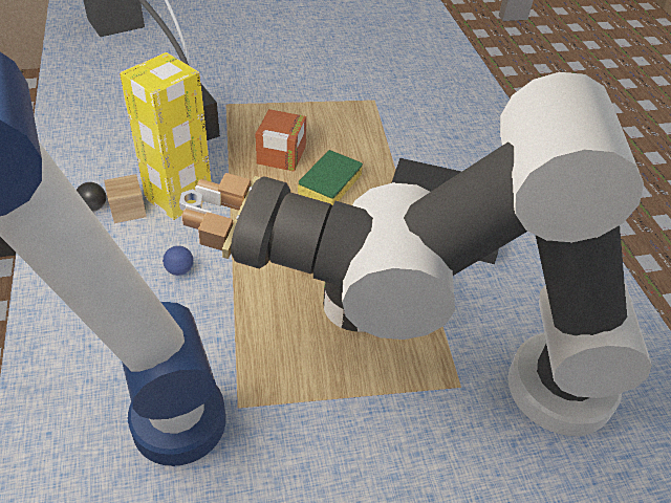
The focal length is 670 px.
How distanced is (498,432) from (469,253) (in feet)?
0.978

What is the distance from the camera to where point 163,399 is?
62.8cm

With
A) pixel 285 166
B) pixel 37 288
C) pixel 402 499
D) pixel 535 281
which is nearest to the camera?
pixel 402 499

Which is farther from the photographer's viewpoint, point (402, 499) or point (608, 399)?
point (608, 399)

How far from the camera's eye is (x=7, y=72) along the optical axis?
1.386ft

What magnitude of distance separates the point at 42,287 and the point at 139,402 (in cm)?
33.7

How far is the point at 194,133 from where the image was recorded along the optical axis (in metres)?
0.906

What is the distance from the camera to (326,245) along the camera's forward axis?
0.573 metres

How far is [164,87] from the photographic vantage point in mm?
824

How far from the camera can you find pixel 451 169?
1.049 metres

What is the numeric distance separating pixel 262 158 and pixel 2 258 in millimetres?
1433

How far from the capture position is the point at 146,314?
567 mm

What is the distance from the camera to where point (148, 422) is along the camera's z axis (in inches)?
27.94

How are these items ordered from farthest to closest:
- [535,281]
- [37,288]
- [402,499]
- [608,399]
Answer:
[535,281] → [37,288] → [608,399] → [402,499]

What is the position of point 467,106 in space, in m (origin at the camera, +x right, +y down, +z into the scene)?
(0.240, -0.265, 1.212)

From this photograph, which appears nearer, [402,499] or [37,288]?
[402,499]

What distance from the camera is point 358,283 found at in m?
0.552

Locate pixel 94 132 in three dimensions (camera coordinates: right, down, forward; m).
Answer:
(-0.394, -0.195, 1.099)

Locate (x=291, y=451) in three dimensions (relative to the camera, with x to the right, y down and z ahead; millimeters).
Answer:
(-48, 219, 733)

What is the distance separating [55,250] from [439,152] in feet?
2.494

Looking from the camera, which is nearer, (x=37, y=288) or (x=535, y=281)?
(x=37, y=288)

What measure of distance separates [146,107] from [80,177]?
24.4 cm

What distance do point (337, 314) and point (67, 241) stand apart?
1.364 feet
